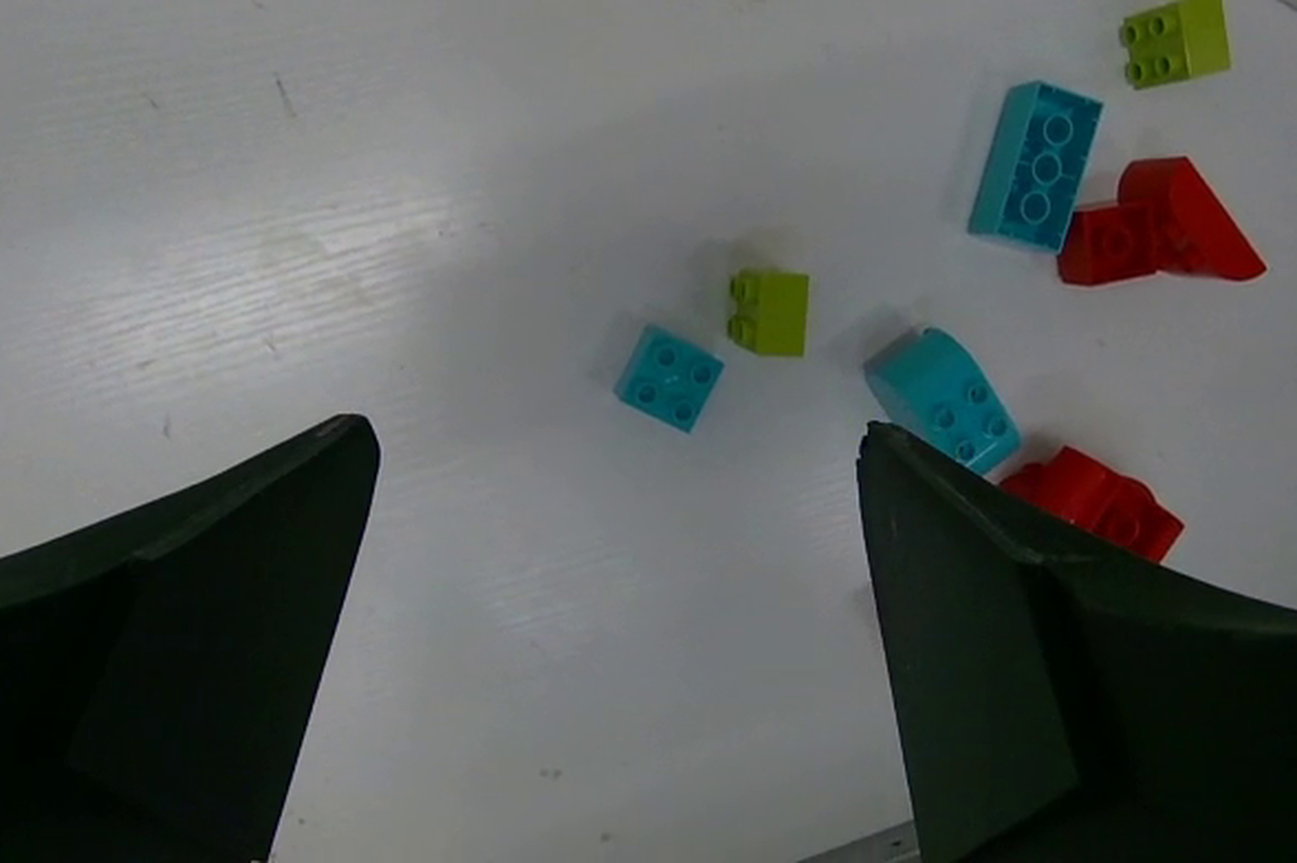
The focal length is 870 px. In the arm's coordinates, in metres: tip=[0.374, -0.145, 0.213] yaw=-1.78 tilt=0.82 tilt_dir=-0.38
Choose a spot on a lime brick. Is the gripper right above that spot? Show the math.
Lime brick: pixel (774, 300)
Going straight down, the gripper lands at: (538, 344)
Offset right in the image ≈ 0.086 m
Offset up in the image ≈ 0.019 m
Image right, in the arm's axes = (cos(yaw), sin(yaw)) = (cos(-1.78), sin(-1.78)) = (-0.208, -0.978)
Image up, in the arm's axes = (-sin(yaw), cos(yaw)) = (0.978, -0.208)
Move = offset right × image right + offset up × image up = 0.086 × (-0.208, -0.978) + 0.019 × (0.978, -0.208) = (0.001, -0.088) m
Target = tip + move = (0.374, -0.145) + (0.001, -0.088) = (0.375, -0.233) m
Length of the move = √(0.001² + (-0.088)²) = 0.088 m
Lined up (within 0.02 m)? 0.088 ≥ 0.02, so no
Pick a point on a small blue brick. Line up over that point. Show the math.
Small blue brick: pixel (1038, 164)
Going straight down, the gripper lands at: (538, 344)
Offset right in the image ≈ 0.203 m
Offset up in the image ≈ 0.075 m
Image right, in the arm's axes = (cos(yaw), sin(yaw)) = (cos(-1.78), sin(-1.78)) = (-0.208, -0.978)
Image up, in the arm's axes = (-sin(yaw), cos(yaw)) = (0.978, -0.208)
Move = offset right × image right + offset up × image up = 0.203 × (-0.208, -0.978) + 0.075 × (0.978, -0.208) = (0.031, -0.214) m
Target = tip + move = (0.374, -0.145) + (0.031, -0.214) = (0.405, -0.359) m
Length of the move = √(0.031² + (-0.214)²) = 0.216 m
Lined up to begin with (within 0.02 m)? 0.216 ≥ 0.02, so no
